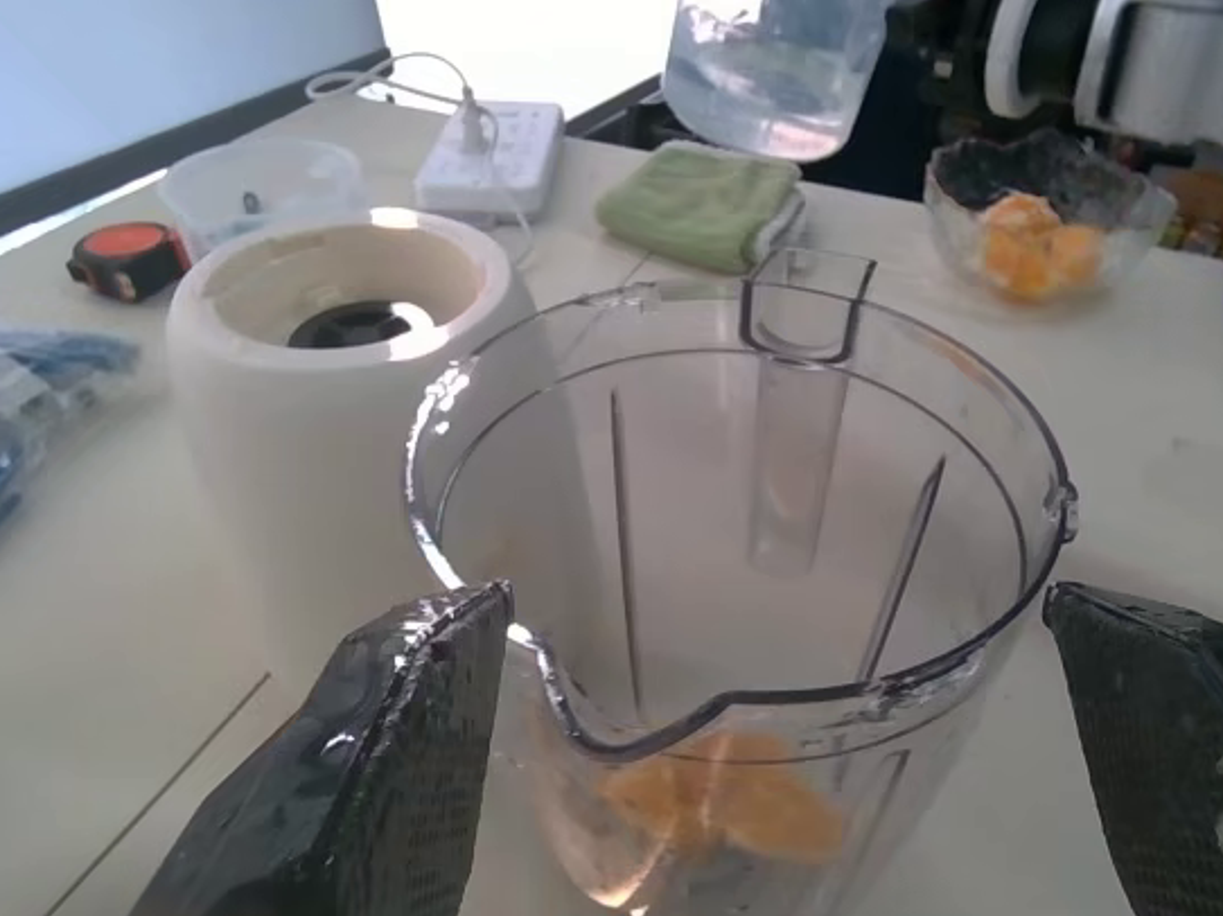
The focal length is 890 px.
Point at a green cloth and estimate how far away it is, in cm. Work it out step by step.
Position in the image: (689, 206)
Edges: (605, 196), (770, 219)
Apparent size = √((770 - 605)² + (219 - 196)²) = 167 px
Real size ≈ 12.4 cm
Depth = focal length · real size / apparent size = 890 · 12.4 / 167 = 66.1 cm
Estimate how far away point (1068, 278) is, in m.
0.58
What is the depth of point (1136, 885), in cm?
8.2
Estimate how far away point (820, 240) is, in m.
0.66
